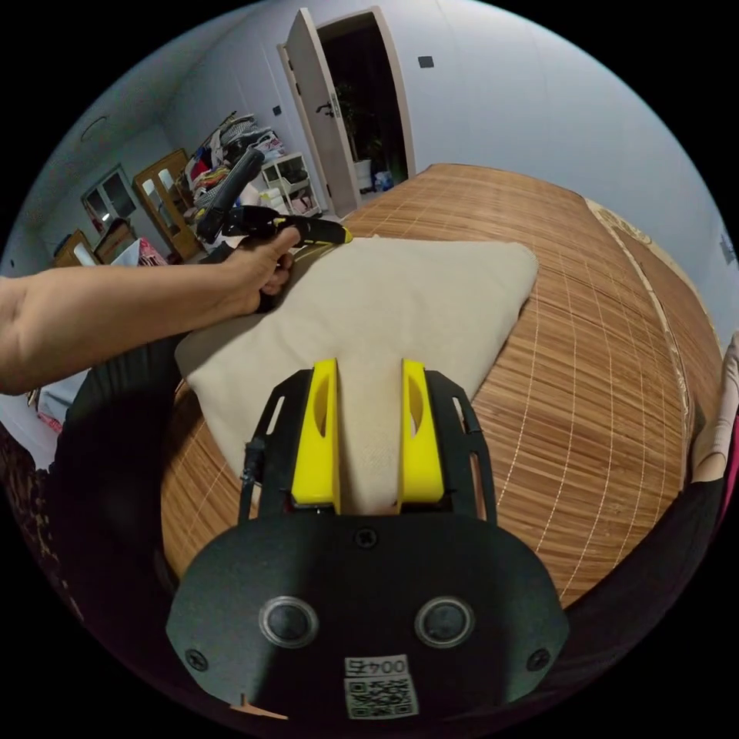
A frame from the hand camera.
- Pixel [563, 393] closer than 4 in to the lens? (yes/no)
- no
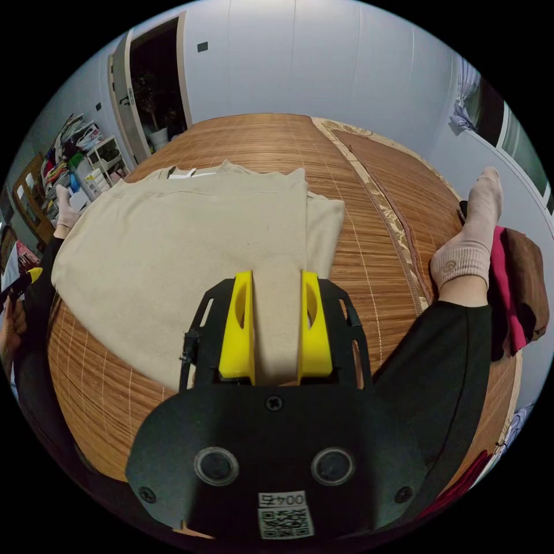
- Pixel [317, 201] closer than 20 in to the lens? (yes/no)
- yes
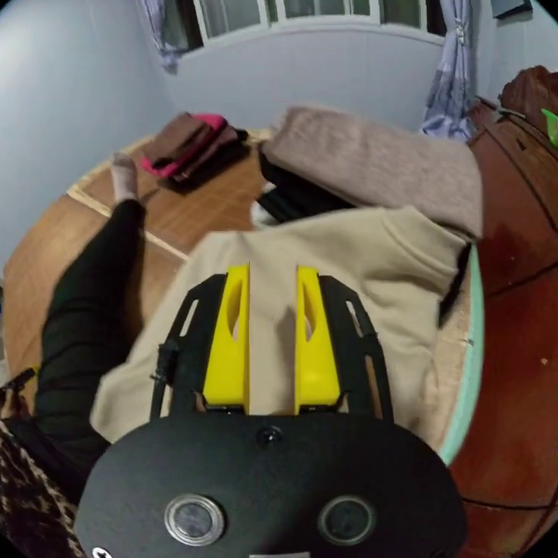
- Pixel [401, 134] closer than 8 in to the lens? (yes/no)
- no
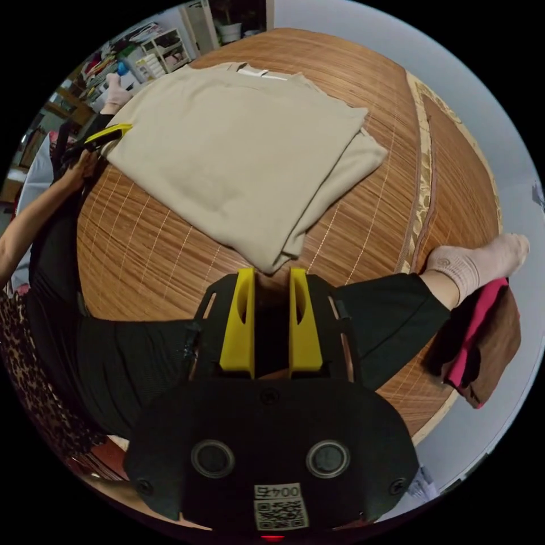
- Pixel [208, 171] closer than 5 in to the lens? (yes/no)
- no
